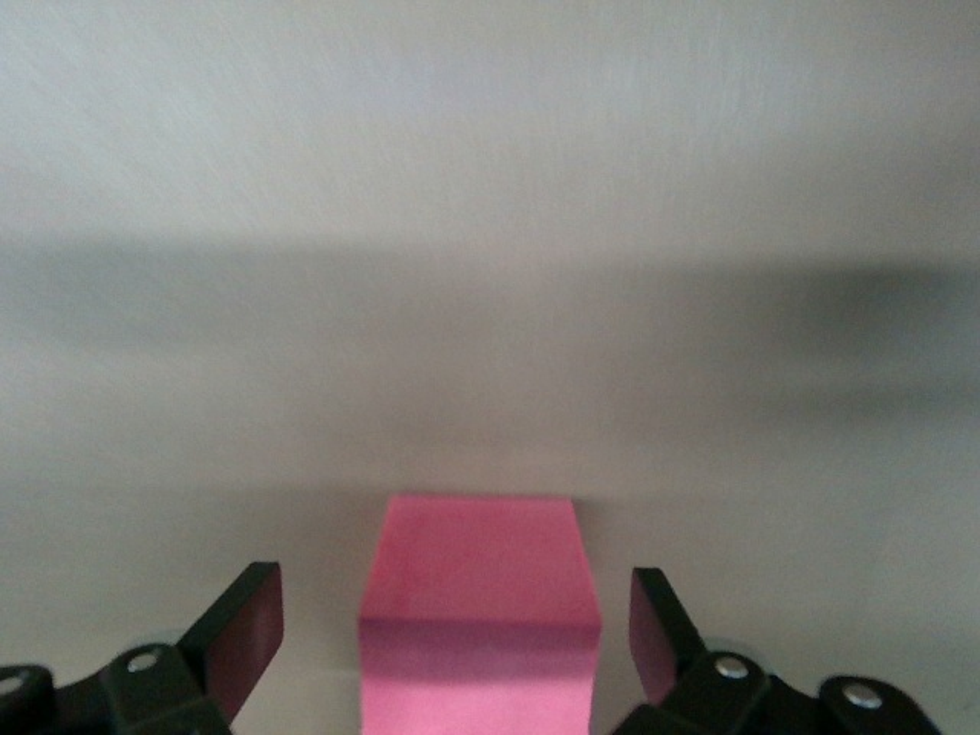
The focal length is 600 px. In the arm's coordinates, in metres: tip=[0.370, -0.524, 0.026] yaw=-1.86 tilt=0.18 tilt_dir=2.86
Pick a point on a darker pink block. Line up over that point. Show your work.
Darker pink block: pixel (476, 614)
Where the gripper would land: (457, 598)
Error right in the picture: about 0.006 m
Error up in the picture: about 0.010 m, after correcting for the viewing angle (in raw pixels, the point is below the landing spot)
Picture right, in the arm's axes = (cos(yaw), sin(yaw)) = (cos(-1.86), sin(-1.86)) = (-0.285, -0.958)
Picture up, in the arm's axes = (-sin(yaw), cos(yaw)) = (0.958, -0.285)
Move = error right * picture right + error up * picture up = 0.006 * (-0.285, -0.958) + 0.010 * (0.958, -0.285) = (0.008, -0.009) m
Goal = tip + move = (0.370, -0.524) + (0.008, -0.009) = (0.378, -0.533) m
Length of the move = sqrt(0.008^2 + (-0.009)^2) = 0.012 m
Already lined up (within 0.02 m)? 0.012 < 0.02, so yes
